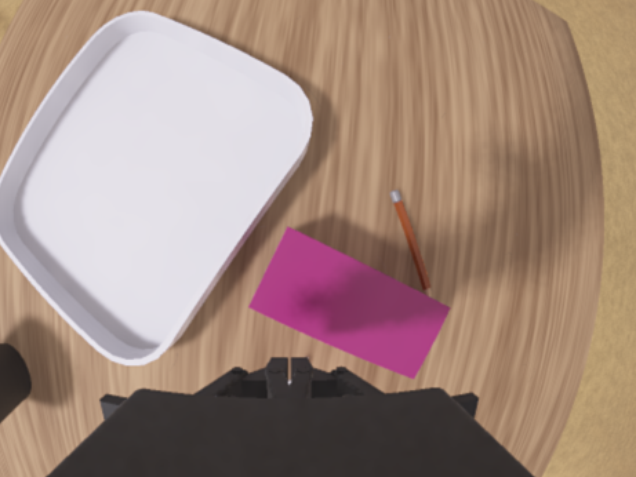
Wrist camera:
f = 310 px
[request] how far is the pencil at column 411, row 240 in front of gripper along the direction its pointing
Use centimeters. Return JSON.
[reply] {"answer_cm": 8}
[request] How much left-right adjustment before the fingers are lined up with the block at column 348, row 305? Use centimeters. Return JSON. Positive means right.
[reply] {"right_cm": 3}
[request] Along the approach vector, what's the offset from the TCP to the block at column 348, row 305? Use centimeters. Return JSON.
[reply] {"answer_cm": 4}
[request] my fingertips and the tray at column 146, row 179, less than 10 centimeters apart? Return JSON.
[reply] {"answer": false}
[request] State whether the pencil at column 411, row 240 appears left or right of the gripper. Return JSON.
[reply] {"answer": "right"}
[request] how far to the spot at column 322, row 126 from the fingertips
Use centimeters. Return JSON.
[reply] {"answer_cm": 17}
